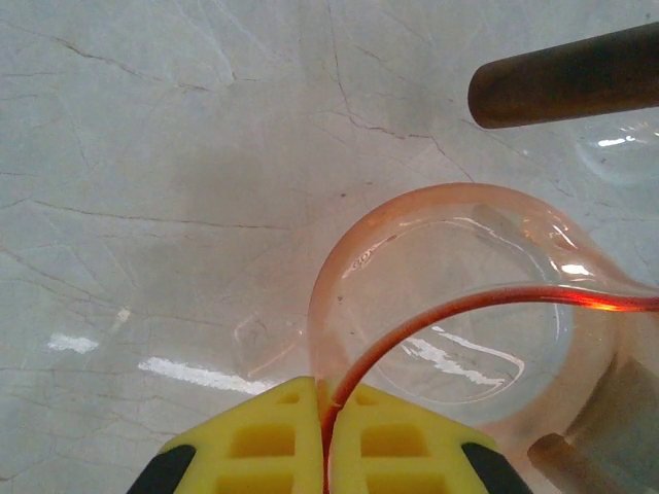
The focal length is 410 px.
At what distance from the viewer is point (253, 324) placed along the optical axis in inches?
6.41

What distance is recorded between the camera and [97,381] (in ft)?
0.497

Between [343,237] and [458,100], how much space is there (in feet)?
0.248

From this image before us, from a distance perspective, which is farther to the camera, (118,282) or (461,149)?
(461,149)

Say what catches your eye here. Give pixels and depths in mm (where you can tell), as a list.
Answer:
- orange see-through dripper (453, 309)
- brown rod (566, 77): 111 mm

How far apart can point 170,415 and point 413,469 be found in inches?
5.18

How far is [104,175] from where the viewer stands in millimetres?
141

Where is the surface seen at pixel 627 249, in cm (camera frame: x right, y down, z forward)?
(15.5, 0.1, 20.4)

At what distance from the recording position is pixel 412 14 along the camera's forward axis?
0.159 metres

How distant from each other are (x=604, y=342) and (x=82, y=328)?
228mm

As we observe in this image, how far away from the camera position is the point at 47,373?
147 millimetres

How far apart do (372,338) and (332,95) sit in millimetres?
96

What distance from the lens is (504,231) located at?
6.89 inches

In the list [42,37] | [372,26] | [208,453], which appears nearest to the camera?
[208,453]

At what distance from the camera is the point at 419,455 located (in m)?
0.067

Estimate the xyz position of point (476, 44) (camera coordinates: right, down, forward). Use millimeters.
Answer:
(64, -85, 167)

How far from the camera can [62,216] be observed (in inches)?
5.51

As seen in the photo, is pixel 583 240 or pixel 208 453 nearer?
pixel 208 453
